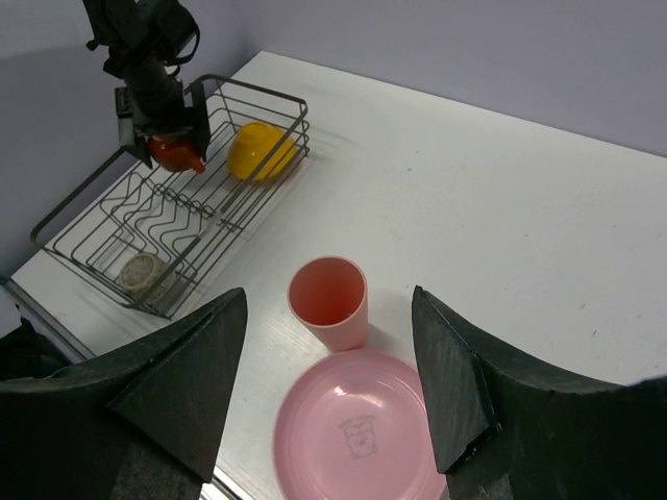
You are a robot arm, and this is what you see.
In the camera image, which side of the hand is the pink plate at pixel (x=350, y=438) on: right or left? -> Right.
To get the pink tumbler at pixel (x=327, y=294) onto the pink plate at pixel (x=350, y=438), is the required image direction down or up? -> Down.
